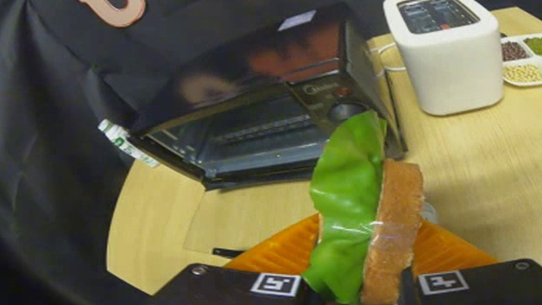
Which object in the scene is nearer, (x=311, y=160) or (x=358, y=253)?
(x=358, y=253)

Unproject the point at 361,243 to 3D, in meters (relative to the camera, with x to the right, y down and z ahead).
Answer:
(0.031, 0.040, 0.099)

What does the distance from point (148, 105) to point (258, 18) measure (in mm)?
426

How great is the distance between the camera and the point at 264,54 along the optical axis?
0.32 meters

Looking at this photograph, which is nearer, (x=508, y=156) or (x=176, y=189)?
(x=508, y=156)

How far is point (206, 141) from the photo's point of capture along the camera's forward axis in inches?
21.37

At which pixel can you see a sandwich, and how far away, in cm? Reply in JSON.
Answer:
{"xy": [369, 219], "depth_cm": 10.1}

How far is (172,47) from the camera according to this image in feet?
2.75

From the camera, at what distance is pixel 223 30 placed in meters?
0.74

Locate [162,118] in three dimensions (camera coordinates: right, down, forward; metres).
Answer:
(-0.151, -0.046, 0.366)

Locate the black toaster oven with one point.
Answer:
(258, 106)

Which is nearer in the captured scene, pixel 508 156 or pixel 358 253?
pixel 358 253

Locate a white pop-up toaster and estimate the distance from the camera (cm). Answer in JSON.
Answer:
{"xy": [448, 54], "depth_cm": 23.6}

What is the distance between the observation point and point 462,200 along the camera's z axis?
0.26 m

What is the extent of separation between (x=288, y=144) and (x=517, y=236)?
1.165 ft

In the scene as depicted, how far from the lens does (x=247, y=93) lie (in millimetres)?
271

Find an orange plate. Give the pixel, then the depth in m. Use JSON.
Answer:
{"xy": [444, 250], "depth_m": 0.087}

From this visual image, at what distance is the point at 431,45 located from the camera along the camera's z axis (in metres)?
0.23

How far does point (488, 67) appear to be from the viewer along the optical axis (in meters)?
0.23

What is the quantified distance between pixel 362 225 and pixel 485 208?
0.23 metres

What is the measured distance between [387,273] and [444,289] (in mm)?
29
